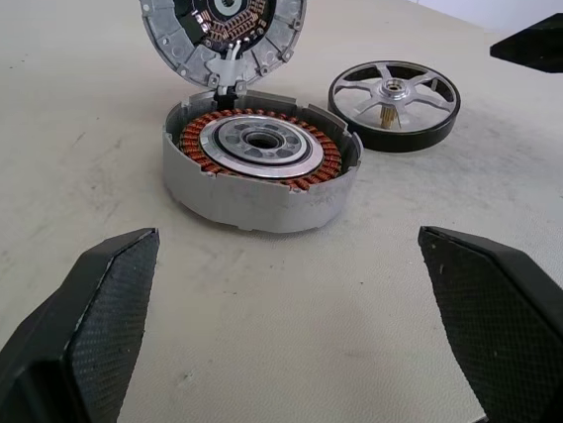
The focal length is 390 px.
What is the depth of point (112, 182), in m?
0.19
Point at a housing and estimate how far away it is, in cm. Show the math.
Pixel: (260, 167)
Edges: (163, 137), (352, 185)
Span in pixels = √((352 - 163)² + (185 - 137)²) = 195 px
Actual span ≈ 8.6 cm
Distance from the camera = focal length · actual span / span in pixels = 390 · 8.6 / 195 = 17.2 cm
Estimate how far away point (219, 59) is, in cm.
20.7
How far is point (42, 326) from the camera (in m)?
0.06
